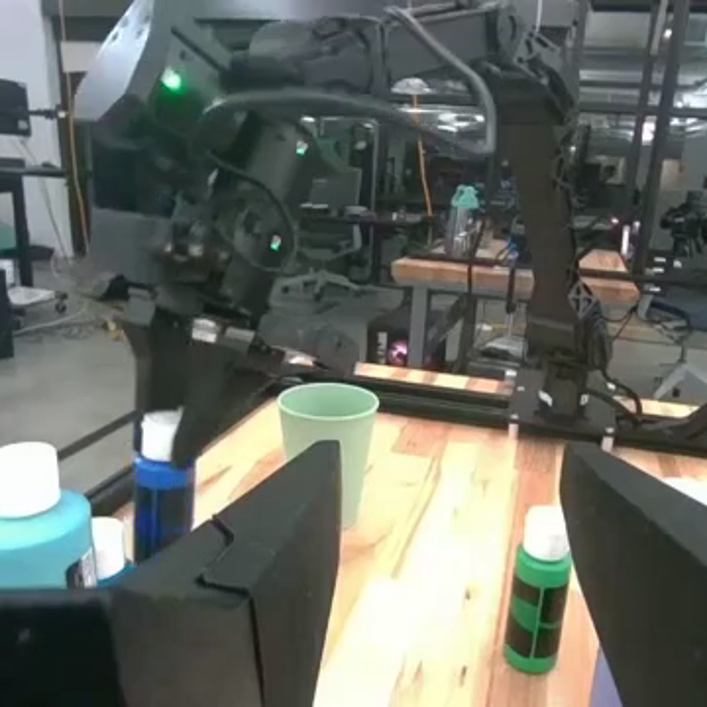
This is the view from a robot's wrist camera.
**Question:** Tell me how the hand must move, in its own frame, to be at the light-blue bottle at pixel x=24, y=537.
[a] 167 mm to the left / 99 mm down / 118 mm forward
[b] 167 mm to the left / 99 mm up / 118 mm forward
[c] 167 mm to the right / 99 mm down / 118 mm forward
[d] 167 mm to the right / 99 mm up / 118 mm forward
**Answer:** a

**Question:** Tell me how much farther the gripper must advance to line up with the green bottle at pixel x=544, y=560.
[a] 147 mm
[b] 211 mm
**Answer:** b

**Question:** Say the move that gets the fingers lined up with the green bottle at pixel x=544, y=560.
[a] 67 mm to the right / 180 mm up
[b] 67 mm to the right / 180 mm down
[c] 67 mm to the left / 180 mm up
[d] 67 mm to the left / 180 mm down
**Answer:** b

